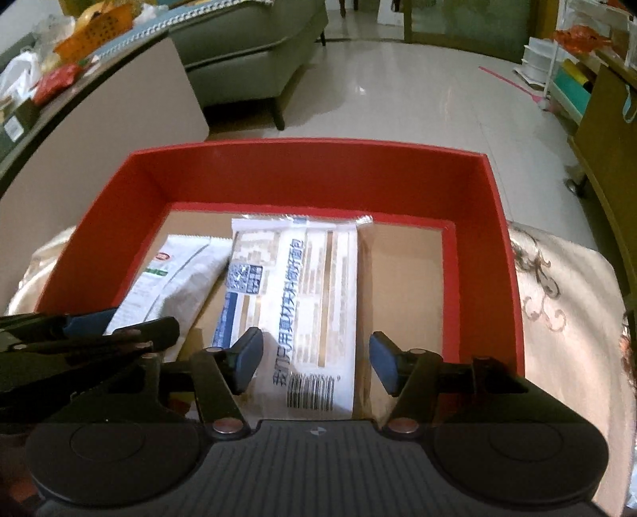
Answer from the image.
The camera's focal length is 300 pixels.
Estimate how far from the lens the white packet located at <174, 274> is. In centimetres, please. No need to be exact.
Looks like 19 cm.
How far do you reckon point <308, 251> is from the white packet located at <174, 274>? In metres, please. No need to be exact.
That's roughly 0.10 m.
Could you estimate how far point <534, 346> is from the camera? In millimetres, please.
Somewhere near 158 mm.
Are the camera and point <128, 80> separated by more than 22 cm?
Yes
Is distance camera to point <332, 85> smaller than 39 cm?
No
